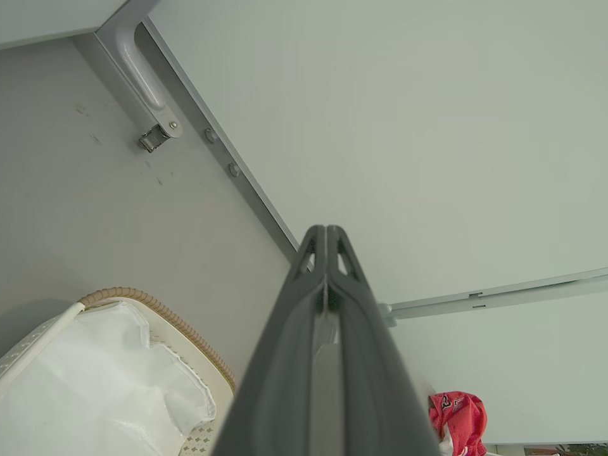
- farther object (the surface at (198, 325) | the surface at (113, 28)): The surface at (198, 325)
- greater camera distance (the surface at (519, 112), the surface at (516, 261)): The surface at (516, 261)
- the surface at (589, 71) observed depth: 45.3 centimeters
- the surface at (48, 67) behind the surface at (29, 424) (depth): 16.4 centimeters
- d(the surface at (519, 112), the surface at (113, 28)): 69.7 centimeters
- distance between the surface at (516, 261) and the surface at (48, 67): 102.6 centimeters
